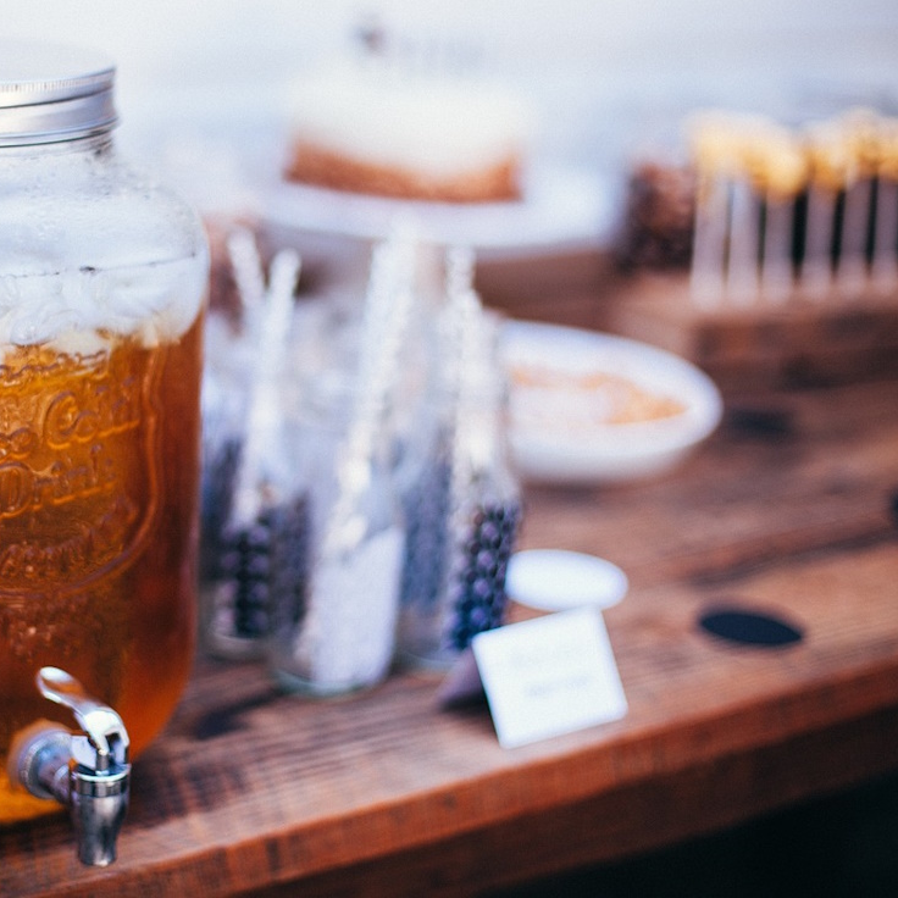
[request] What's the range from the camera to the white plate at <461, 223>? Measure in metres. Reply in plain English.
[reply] Along the camera's viewing axis, the white plate at <461, 223> is 1.197 metres out.
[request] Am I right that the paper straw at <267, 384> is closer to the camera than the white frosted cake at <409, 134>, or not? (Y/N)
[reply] Y
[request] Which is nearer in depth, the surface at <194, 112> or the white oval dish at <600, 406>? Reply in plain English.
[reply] Of the surface at <194, 112> and the white oval dish at <600, 406>, the one in front from the camera's view is the white oval dish at <600, 406>.
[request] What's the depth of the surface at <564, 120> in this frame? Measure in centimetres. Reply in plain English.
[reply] In camera coordinates, the surface at <564, 120> has a depth of 152.7 centimetres.
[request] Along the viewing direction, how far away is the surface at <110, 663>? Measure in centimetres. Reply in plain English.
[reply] The surface at <110, 663> appears at a camera distance of 77.3 centimetres.
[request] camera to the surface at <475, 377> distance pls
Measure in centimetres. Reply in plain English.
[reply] Measured from the camera, the surface at <475, 377> is 88.9 centimetres away.
